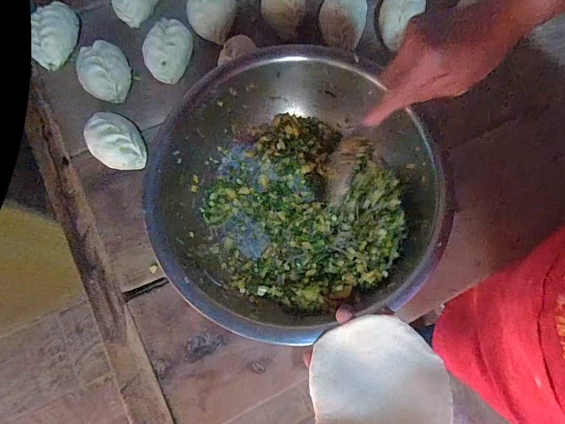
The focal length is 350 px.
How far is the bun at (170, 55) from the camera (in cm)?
52.7
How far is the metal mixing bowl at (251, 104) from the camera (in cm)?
44.2
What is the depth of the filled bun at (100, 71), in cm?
52.1
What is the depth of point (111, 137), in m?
0.462
